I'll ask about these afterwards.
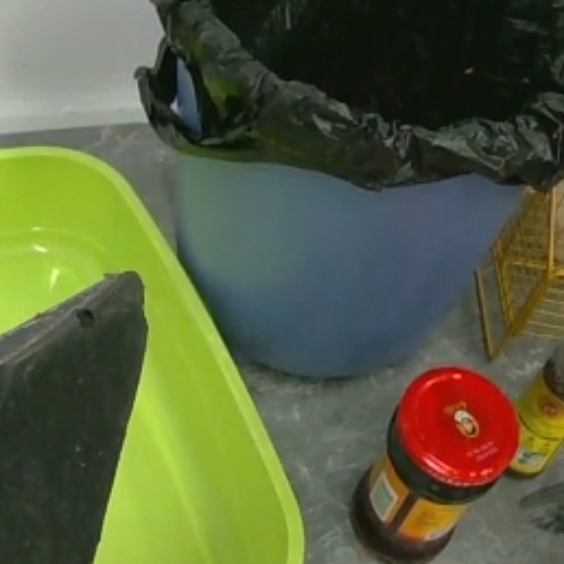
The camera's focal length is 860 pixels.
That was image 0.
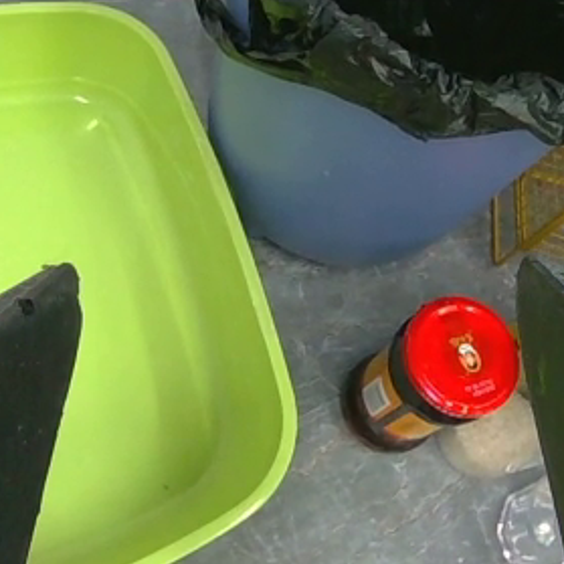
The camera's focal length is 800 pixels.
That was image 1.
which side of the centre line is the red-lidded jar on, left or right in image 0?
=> Right
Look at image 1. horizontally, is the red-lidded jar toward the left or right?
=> Right
